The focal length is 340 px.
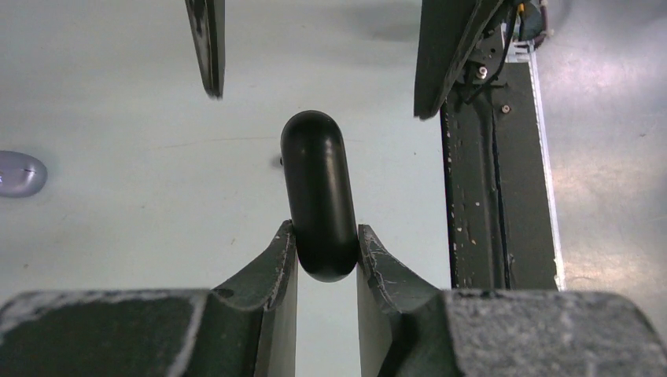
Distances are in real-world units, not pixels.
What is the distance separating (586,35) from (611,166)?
187mm

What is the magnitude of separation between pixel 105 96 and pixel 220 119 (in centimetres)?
13.9

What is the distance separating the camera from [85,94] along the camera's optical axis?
0.393 meters

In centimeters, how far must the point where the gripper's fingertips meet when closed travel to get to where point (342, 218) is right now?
2.7

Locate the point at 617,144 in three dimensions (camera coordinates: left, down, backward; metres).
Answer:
(-0.357, -0.057, -0.426)

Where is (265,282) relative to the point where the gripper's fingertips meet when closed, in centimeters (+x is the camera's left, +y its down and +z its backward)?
(1.6, 0.4, 6.7)

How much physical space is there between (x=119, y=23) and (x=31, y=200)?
0.763 feet

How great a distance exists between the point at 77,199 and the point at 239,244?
18.5 cm

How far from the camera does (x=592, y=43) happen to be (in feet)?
1.497

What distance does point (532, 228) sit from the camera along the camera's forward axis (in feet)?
1.287

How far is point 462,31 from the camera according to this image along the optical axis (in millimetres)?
118

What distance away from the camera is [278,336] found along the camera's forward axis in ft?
0.237

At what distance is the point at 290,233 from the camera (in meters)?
0.127

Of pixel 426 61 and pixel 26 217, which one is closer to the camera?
pixel 426 61

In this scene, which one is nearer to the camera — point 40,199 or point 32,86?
point 40,199

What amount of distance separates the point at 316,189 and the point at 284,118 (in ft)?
0.987

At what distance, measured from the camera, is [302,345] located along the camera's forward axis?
13.86 inches

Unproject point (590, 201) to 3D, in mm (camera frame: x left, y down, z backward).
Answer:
(-308, 15, -406)

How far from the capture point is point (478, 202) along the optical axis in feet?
1.300

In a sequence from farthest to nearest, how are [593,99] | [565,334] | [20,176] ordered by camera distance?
[593,99]
[20,176]
[565,334]

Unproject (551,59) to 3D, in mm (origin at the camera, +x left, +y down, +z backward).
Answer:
(-287, -173, -446)

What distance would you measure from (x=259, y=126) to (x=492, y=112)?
0.287 m

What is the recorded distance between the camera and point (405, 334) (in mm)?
51

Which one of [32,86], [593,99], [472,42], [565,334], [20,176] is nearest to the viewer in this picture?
[565,334]

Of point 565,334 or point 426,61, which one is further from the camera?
point 426,61

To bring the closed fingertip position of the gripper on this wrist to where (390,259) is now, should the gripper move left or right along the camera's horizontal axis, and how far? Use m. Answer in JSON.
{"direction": "right", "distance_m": 0.018}

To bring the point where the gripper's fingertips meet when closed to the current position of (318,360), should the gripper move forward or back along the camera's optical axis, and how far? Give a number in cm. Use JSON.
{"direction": "forward", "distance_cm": 20.0}
